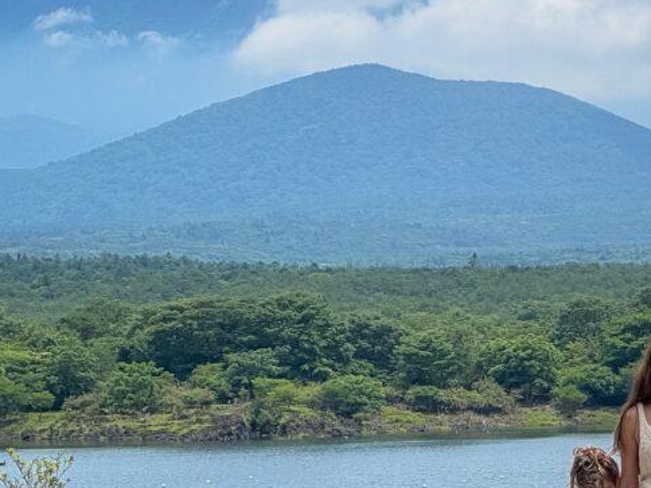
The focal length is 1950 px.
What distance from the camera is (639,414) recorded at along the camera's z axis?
794 centimetres

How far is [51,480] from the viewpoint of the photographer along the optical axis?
15.4 metres

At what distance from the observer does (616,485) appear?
7.98 m

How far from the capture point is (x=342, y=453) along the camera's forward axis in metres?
75.3

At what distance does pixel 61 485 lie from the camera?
50.6 feet

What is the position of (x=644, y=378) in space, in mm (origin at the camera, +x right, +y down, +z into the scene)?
(1292, 545, 7858)

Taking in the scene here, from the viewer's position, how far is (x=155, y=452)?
78.0 m

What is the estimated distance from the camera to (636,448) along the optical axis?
312 inches

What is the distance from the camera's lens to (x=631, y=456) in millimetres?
7941

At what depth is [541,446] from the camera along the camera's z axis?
7567cm
